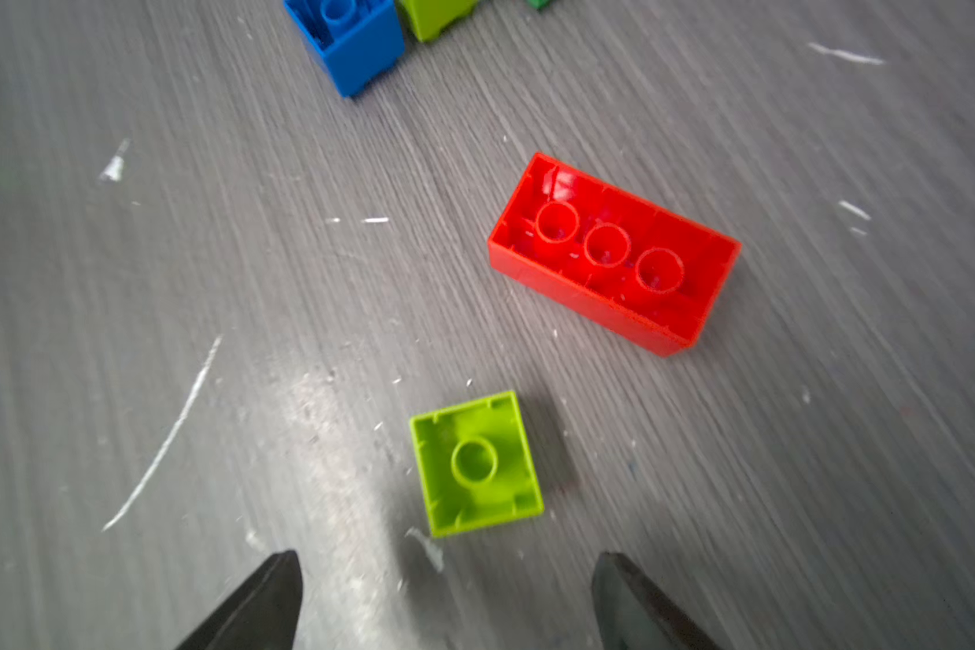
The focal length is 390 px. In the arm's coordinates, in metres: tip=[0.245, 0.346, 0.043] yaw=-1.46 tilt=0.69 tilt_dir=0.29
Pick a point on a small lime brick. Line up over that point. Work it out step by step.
Small lime brick: at (476, 464)
Spot straight below the gripper: (473, 539)
Gap right in the picture ≈ 0.003 m
Gap up in the picture ≈ 0.023 m
Picture right, in the arm's axes = (cos(yaw), sin(yaw)) = (cos(-1.46), sin(-1.46)) = (0.111, -0.994)
Picture up, in the arm's axes = (-sin(yaw), cos(yaw)) = (0.994, 0.111)
Move = gap right * picture right + gap up * picture up = 0.003 * (0.111, -0.994) + 0.023 * (0.994, 0.111) = (0.023, 0.000) m
Target = tip + move = (0.245, 0.346) + (0.023, 0.000) = (0.268, 0.346) m
Distance to move = sqrt(0.023^2 + 0.000^2) = 0.023 m
Lined up to begin with (within 0.02 m)? 0.023 >= 0.02, so no
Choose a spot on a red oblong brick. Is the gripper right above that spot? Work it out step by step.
Red oblong brick: at (612, 258)
Spot straight below the gripper: (473, 539)
Gap right in the picture ≈ 0.045 m
Gap up in the picture ≈ 0.082 m
Picture right, in the arm's axes = (cos(yaw), sin(yaw)) = (cos(-1.46), sin(-1.46)) = (0.111, -0.994)
Picture up, in the arm's axes = (-sin(yaw), cos(yaw)) = (0.994, 0.111)
Move = gap right * picture right + gap up * picture up = 0.045 * (0.111, -0.994) + 0.082 * (0.994, 0.111) = (0.087, -0.036) m
Target = tip + move = (0.245, 0.346) + (0.087, -0.036) = (0.332, 0.310) m
Distance to move = sqrt(0.087^2 + (-0.036)^2) = 0.094 m
Lined up (within 0.02 m)? 0.094 >= 0.02, so no
